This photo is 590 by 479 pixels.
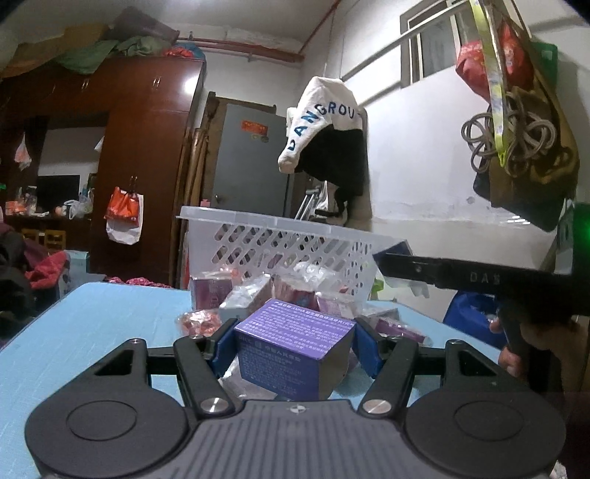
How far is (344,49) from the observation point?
1673 millimetres

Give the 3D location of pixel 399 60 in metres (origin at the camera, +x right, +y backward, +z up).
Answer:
(0.561, -1.105, 1.086)

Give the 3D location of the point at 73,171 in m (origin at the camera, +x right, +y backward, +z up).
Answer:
(-2.406, -2.154, 0.988)

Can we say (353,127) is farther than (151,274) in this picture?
No

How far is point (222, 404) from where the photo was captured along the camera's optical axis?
61 millimetres

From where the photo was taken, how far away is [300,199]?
8.724 feet

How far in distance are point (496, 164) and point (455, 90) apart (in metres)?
0.59

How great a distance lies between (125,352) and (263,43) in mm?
3584

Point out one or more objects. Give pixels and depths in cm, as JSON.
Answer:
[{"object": "purple box", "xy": [295, 343], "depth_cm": 11.9}, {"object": "blue table", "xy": [92, 332], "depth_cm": 21.5}, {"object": "white perforated basket", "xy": [280, 243], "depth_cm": 32.3}]

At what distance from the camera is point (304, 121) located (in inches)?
47.54

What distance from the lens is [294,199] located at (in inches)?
110.40

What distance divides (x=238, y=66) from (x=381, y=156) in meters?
2.43

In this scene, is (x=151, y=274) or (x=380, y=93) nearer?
(x=380, y=93)

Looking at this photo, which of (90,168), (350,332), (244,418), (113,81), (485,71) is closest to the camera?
(244,418)

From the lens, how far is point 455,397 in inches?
2.15

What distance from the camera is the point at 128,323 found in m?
0.26

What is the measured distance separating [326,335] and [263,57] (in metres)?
3.55

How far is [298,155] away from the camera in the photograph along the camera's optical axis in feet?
4.01
